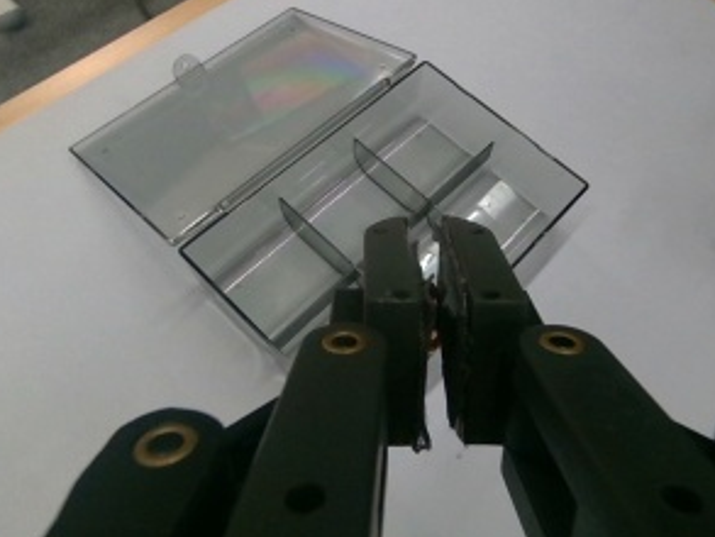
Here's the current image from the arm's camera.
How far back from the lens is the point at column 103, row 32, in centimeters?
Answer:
129.6
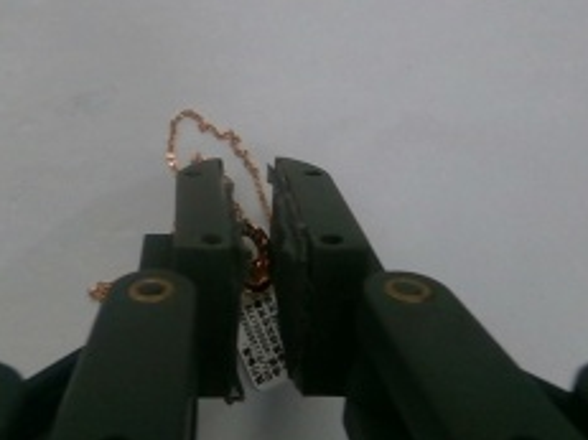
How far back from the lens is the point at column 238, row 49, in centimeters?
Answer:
12.2
